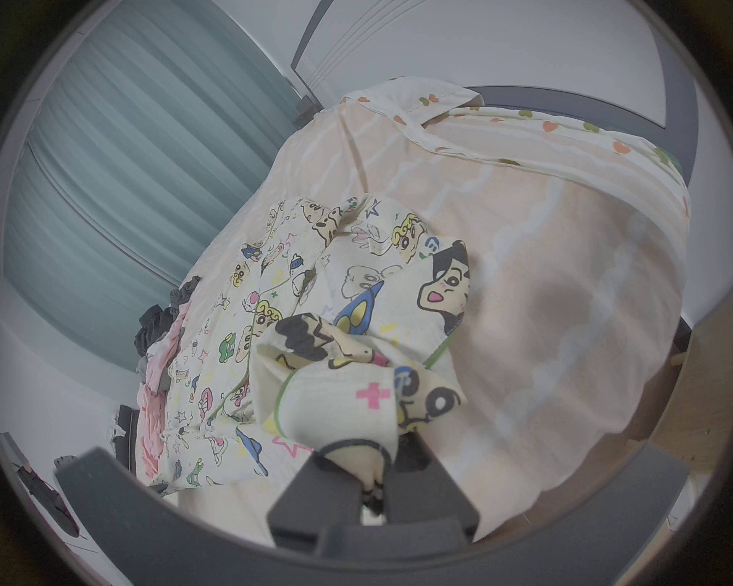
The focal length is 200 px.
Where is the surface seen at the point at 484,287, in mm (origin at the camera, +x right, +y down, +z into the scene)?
(78, -4, 119)

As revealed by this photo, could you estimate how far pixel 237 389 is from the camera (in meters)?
0.190

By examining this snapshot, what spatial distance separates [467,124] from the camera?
0.247 meters

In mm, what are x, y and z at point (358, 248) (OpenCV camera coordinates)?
(-7, -39, 171)

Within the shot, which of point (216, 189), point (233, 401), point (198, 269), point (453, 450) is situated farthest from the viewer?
point (216, 189)

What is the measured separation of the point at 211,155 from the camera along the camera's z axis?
0.940 metres

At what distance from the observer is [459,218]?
15.0cm

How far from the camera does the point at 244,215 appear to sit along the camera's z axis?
748mm

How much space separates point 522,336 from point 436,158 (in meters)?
0.230

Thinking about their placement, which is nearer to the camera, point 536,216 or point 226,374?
point 536,216

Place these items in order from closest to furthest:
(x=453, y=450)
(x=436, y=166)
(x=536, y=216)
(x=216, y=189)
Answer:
(x=453, y=450) < (x=536, y=216) < (x=436, y=166) < (x=216, y=189)

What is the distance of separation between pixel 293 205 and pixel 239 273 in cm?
16.3

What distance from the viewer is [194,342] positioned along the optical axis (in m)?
0.339

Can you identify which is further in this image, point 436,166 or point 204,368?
point 204,368

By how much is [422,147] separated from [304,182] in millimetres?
200

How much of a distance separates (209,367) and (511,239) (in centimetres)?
40.0

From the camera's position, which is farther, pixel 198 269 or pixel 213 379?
pixel 198 269

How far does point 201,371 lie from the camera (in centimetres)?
25.9

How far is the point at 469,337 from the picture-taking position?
109 millimetres

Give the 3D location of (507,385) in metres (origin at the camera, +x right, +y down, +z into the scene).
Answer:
(0.076, 0.050, 0.086)

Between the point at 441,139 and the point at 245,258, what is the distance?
0.381 metres

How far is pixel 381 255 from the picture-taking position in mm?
158

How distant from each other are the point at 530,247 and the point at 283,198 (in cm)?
43.0
